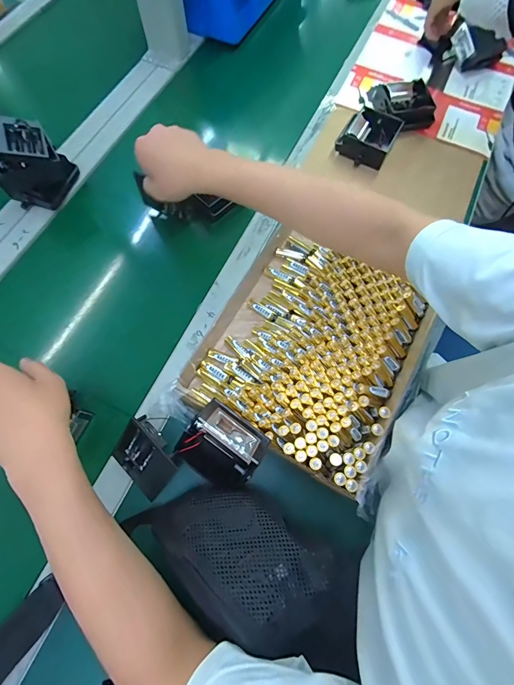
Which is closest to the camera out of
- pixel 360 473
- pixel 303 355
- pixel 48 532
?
pixel 48 532

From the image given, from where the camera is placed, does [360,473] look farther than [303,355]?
No

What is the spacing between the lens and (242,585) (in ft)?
1.02

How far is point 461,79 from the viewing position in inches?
26.52

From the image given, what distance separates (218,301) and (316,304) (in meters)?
0.15

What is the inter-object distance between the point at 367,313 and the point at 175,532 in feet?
1.20

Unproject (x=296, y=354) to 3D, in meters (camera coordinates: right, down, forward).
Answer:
(0.053, 0.016, 0.441)

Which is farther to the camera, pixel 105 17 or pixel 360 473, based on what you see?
pixel 105 17

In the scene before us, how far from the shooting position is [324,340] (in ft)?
1.48

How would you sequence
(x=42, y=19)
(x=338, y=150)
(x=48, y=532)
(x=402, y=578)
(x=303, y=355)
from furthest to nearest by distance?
(x=42, y=19)
(x=338, y=150)
(x=303, y=355)
(x=48, y=532)
(x=402, y=578)

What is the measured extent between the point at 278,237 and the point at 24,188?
413 mm

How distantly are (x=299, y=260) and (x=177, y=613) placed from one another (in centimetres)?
46.6

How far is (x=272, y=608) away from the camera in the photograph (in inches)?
11.99

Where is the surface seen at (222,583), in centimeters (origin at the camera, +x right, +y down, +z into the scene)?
(-3.3, 23.0, 30.9)

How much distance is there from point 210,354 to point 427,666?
0.36 metres

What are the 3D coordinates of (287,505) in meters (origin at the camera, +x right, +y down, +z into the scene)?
(0.036, 0.194, 0.385)

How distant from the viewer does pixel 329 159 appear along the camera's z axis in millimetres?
597

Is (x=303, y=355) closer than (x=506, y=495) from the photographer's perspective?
No

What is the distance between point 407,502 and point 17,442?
14.00 inches

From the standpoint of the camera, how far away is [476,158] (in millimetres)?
610

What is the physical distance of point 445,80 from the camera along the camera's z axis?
0.70m

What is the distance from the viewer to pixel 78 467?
315 mm

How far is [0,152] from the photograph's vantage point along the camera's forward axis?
0.45 meters
